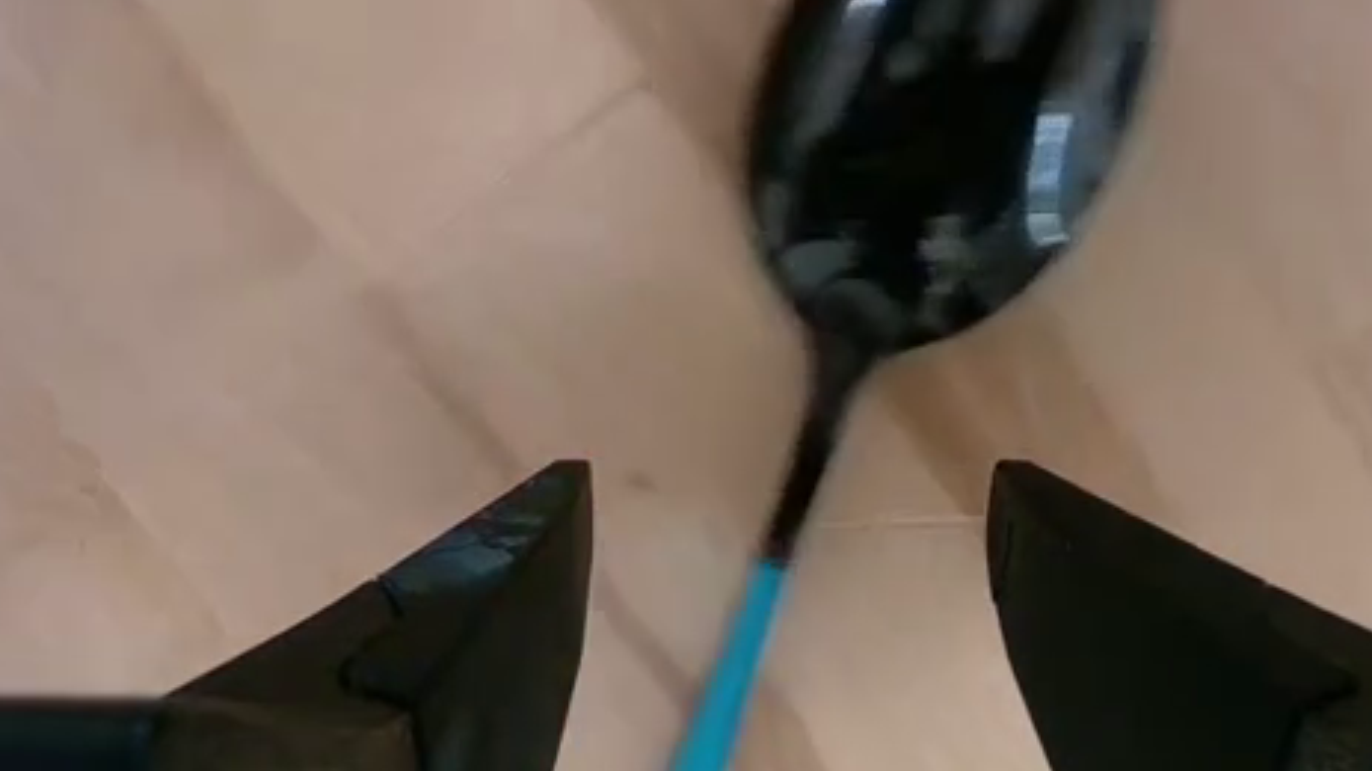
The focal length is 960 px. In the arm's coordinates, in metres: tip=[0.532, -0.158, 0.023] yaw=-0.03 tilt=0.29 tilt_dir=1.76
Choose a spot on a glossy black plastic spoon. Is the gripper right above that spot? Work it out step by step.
Glossy black plastic spoon: pixel (967, 37)
Spot straight below the gripper: (792, 482)
Offset right in the image ≈ 0.017 m
Offset up in the image ≈ 0.052 m
Image right, in the arm's axes = (cos(yaw), sin(yaw)) = (cos(-0.03), sin(-0.03)) = (1.000, -0.030)
Image up, in the arm's axes = (-sin(yaw), cos(yaw)) = (0.030, 1.000)
Move = offset right * image right + offset up * image up = 0.017 * (1.000, -0.030) + 0.052 * (0.030, 1.000) = (0.019, 0.051) m
Goal = tip + move = (0.532, -0.158) + (0.019, 0.051) = (0.551, -0.107) m
Length of the move = sqrt(0.019^2 + 0.051^2) = 0.054 m
Lined up (within 0.02 m)? 0.054 >= 0.02, so no
